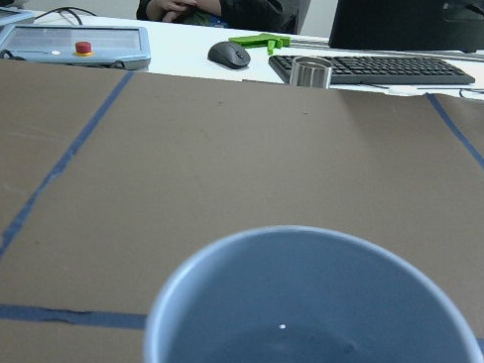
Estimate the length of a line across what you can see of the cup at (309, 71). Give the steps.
Real size ≈ 5.4 cm
Opposite edges: (291, 70), (330, 73)
Size in the image = √((330 − 291)² + (73 − 70)²) = 39 px
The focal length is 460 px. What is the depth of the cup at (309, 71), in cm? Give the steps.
Depth = focal length × real size ÷ size in the image = 460 × 5.4 ÷ 39 = 63.7 cm
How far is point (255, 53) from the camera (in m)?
1.07
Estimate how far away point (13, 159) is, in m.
0.39
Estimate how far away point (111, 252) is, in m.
0.30
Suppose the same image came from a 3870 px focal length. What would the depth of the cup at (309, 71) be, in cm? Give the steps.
Depth = focal length × real size ÷ size in the image = 3870 × 5.4 ÷ 39 = 535.8 cm
